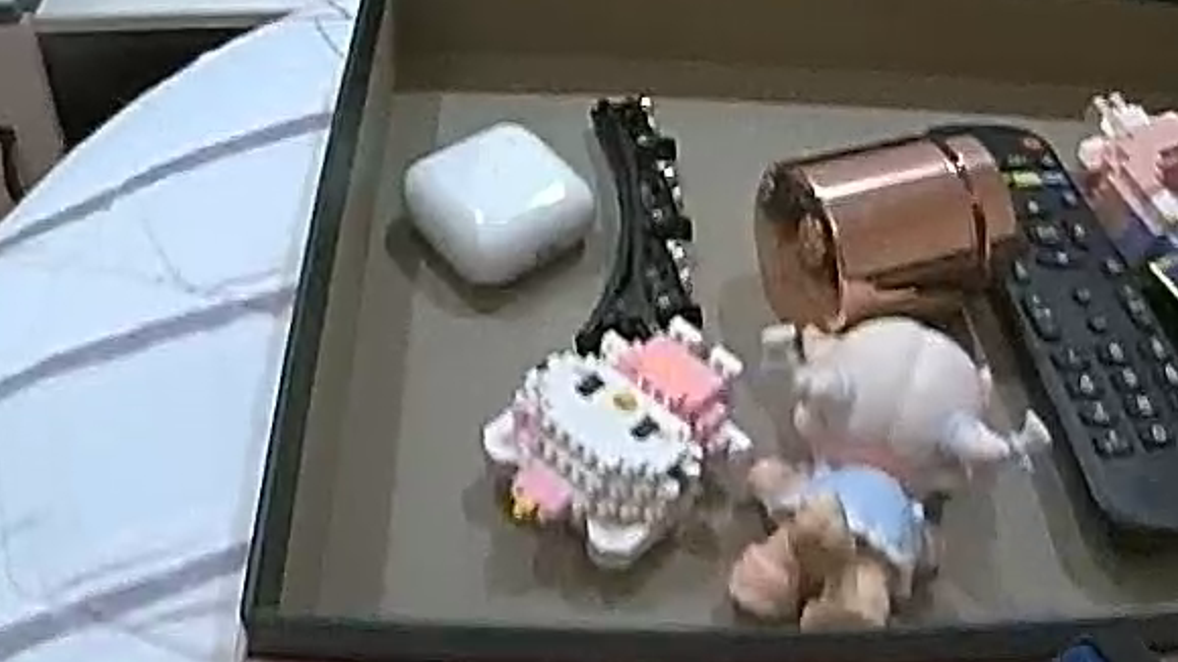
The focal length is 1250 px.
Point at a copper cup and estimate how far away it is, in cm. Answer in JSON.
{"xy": [872, 232], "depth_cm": 28.0}
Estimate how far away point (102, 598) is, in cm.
25.7
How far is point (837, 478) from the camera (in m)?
0.250
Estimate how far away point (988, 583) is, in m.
0.260
